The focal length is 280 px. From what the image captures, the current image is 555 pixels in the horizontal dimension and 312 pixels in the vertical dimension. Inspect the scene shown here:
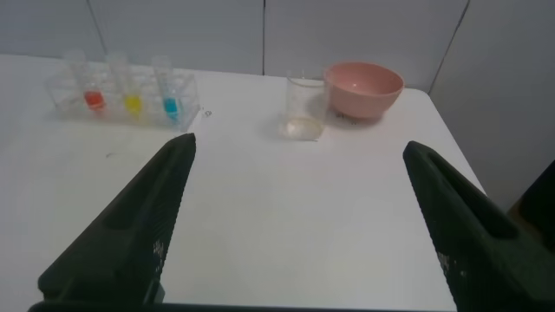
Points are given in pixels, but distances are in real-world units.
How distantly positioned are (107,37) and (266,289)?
690 mm

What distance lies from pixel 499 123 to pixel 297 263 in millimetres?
685

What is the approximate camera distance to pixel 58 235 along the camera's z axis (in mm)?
341

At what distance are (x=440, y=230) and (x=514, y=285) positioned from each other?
0.030 meters

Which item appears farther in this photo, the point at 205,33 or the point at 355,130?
the point at 205,33

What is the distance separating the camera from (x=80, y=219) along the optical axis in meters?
0.358

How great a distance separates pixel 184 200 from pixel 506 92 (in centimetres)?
73.7

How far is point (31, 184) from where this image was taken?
1.309 ft

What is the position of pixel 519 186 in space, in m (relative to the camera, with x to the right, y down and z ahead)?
(0.724, 0.082, 0.828)

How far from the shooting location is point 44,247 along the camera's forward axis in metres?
0.328

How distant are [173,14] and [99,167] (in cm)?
38.3

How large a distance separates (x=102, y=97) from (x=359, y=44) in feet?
1.725

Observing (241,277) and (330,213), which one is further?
(330,213)

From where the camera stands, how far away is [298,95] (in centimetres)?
46.5

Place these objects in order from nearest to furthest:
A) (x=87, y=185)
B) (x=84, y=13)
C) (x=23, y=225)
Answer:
(x=23, y=225) < (x=87, y=185) < (x=84, y=13)

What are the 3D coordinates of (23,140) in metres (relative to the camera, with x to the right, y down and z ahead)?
(-0.425, -0.031, 0.471)

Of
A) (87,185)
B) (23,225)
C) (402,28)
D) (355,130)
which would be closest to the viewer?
(23,225)

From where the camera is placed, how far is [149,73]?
2.210 feet

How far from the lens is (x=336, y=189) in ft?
1.354

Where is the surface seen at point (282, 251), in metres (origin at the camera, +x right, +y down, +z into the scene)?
(0.008, 0.110, 0.335)

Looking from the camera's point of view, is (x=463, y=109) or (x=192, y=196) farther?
(x=463, y=109)

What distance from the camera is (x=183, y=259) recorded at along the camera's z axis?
32.4cm

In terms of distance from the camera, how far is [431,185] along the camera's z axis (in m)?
0.097
